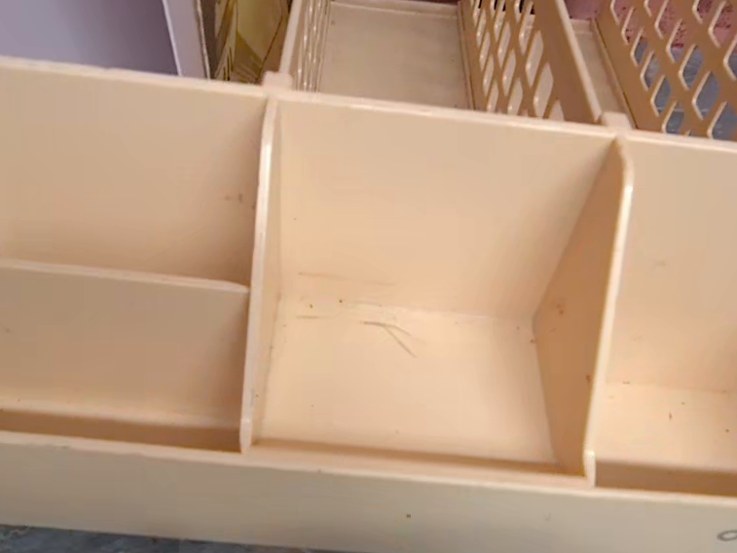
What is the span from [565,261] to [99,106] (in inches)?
4.69

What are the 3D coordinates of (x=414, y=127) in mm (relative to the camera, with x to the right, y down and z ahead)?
(10, -31, 152)

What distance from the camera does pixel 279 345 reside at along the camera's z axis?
0.181m

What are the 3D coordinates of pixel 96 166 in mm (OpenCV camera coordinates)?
(-67, -25, 163)

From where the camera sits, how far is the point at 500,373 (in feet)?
0.597

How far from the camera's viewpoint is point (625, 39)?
13.84 inches

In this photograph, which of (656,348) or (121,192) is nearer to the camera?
(121,192)

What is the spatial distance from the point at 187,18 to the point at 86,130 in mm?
37

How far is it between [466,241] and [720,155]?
0.202ft

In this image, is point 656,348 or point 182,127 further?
point 656,348

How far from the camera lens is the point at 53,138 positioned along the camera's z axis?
0.157 metres

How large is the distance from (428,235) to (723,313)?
0.093 metres

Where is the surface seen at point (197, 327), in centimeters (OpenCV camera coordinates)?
(-4.1, 1.2, 15.4)

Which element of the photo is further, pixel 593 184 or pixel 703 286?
pixel 703 286

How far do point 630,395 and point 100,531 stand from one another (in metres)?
0.166

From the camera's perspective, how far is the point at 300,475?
14.2cm

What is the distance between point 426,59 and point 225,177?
226 millimetres

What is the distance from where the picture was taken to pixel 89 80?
147 millimetres

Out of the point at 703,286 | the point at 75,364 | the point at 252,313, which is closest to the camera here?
the point at 252,313

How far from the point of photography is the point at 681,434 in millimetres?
208

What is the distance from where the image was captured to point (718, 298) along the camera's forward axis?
0.190 metres

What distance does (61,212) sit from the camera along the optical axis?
0.173 m

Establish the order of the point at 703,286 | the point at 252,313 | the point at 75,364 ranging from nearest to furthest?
the point at 252,313
the point at 75,364
the point at 703,286
